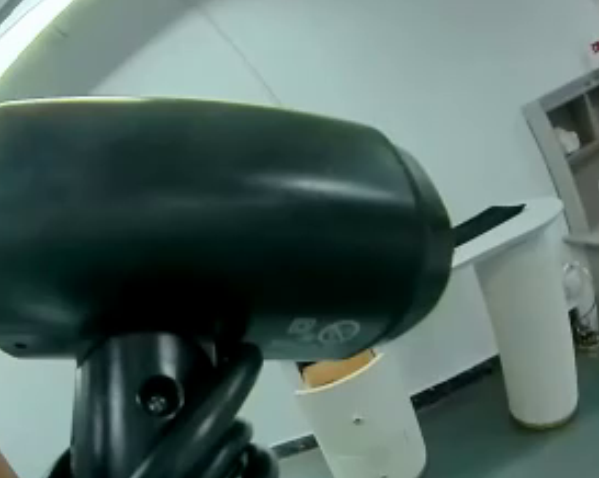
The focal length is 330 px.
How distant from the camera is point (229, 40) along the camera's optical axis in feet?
5.030

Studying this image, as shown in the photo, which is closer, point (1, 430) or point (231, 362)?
point (231, 362)

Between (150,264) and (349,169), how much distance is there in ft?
0.202

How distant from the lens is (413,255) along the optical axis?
10.4cm

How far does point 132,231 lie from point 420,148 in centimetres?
165.7

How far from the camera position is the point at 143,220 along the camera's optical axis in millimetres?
71

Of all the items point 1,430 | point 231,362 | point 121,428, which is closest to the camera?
point 121,428

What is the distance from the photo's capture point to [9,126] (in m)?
0.068

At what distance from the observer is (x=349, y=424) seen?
80.8 cm

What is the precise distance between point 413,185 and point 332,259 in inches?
1.51

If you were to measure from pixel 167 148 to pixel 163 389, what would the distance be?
0.062 metres

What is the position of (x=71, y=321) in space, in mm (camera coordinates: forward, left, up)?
(66, 55, -18)

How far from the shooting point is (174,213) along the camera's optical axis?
7.5 centimetres

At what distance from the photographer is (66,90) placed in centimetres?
149.3

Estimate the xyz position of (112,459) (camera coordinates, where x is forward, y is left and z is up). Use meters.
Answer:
(0.058, 0.041, -0.052)

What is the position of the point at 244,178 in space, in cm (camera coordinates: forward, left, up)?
(8.5, 1.3, 1.5)

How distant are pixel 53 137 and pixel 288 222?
6.4cm

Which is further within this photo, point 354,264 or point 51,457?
point 51,457

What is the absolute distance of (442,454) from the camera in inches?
49.26

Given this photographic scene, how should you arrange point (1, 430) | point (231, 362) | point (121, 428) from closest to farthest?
point (121, 428) < point (231, 362) < point (1, 430)

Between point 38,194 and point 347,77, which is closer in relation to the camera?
point 38,194

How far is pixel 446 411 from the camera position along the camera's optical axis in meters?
1.525

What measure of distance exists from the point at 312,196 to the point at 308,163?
0.011 metres
